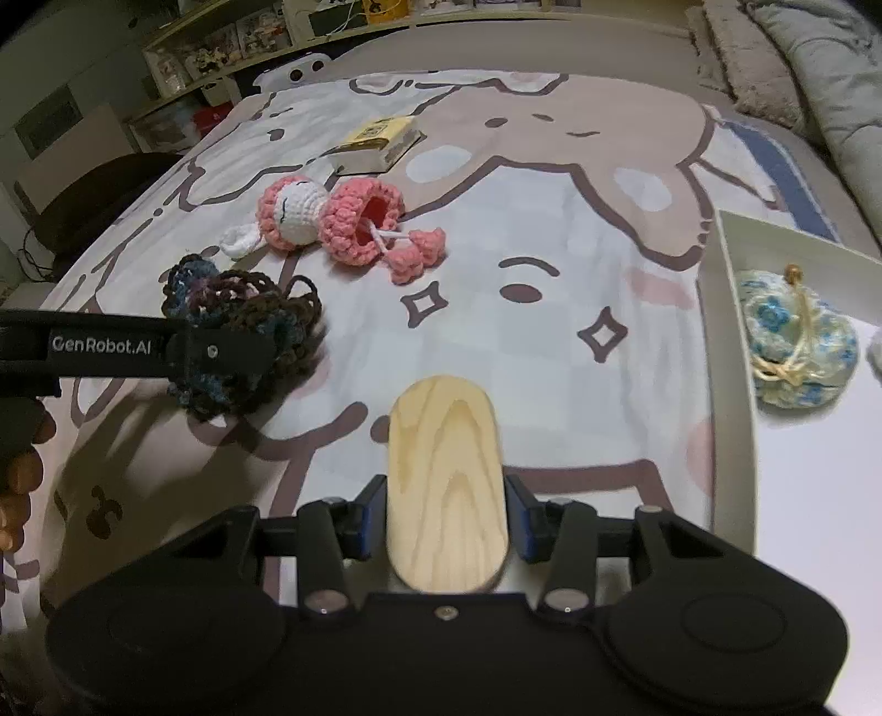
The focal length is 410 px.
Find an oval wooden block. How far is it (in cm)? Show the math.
Position in the image: (444, 468)
Opposite edges: (387, 484), (503, 484)
Apparent size = 503 − 387 = 116 px
Actual size ≈ 3.6 cm
Distance = focal length × actual size ÷ apparent size = 410 × 3.6 ÷ 116 = 12.7 cm
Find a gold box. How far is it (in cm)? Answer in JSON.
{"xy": [378, 142], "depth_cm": 29.2}
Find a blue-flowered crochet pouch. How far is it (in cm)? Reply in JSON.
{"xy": [794, 341], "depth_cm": 14.2}
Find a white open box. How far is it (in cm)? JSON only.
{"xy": [733, 352], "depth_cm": 14.3}
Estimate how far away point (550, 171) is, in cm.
28.0
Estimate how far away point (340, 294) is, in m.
0.23
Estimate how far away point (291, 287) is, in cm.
24.4
